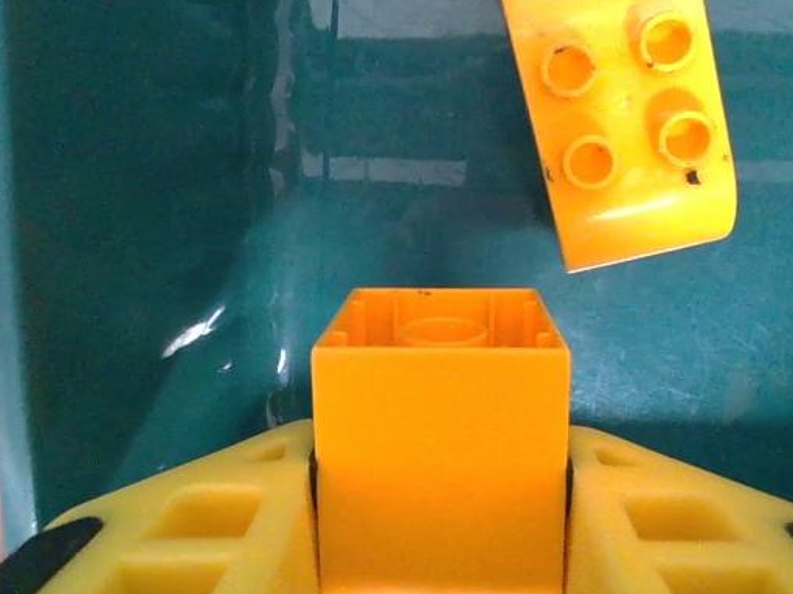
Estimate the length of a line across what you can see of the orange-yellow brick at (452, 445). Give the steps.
Physical size: about 3.1 cm
Edges: (315, 445), (568, 445)
Apparent size = 568 - 315 = 253 px
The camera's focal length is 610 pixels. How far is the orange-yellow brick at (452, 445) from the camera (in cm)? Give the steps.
Distance = focal length * physical size / apparent size = 610 * 3.1 / 253 = 7.5 cm
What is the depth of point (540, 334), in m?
0.08
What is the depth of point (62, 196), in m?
0.08
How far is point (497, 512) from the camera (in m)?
0.08
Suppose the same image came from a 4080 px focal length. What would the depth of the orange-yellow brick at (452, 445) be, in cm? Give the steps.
Distance = focal length * physical size / apparent size = 4080 * 3.1 / 253 = 50.0 cm
